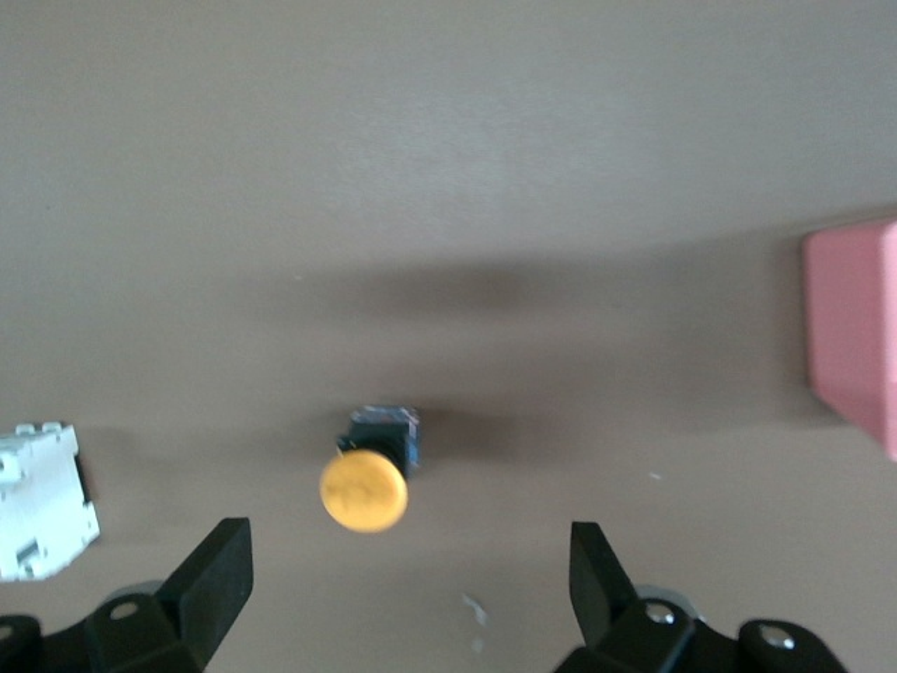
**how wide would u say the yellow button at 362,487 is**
~40 mm

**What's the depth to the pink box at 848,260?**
~250 mm

